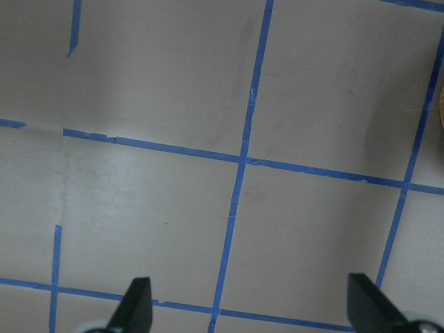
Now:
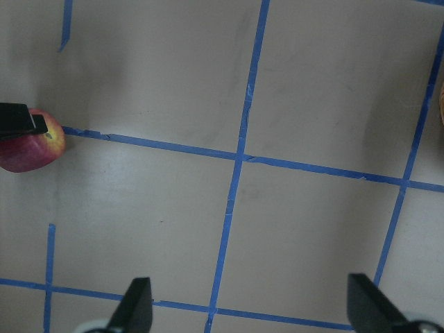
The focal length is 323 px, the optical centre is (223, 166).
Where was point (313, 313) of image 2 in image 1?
[316, 315]
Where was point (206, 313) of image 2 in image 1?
[209, 314]
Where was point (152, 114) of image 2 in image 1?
[158, 118]
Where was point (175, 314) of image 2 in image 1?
[178, 315]
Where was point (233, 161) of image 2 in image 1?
[236, 164]
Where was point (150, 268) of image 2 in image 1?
[155, 269]
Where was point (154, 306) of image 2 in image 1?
[157, 306]
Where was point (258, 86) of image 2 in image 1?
[261, 90]
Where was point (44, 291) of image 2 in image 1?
[49, 292]
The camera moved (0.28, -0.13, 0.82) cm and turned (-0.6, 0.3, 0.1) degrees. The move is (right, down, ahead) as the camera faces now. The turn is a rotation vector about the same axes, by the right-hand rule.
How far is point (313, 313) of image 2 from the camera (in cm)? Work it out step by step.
Same point in image 1: (316, 315)
Lens distortion: small
Without the rotation = (316, 315) rotated by (0.6, -0.3, -0.1) degrees = (314, 311)
Shift in y = 311 - 313 = -2 px, too small to triangulate
Depth ~ 49.3 cm
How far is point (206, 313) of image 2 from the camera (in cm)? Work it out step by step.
Same point in image 1: (209, 314)
Lens distortion: small
Without the rotation = (209, 314) rotated by (0.6, -0.3, -0.1) degrees = (208, 310)
Shift in y = 310 - 313 = -3 px, too small to triangulate
Depth ~ 48.9 cm
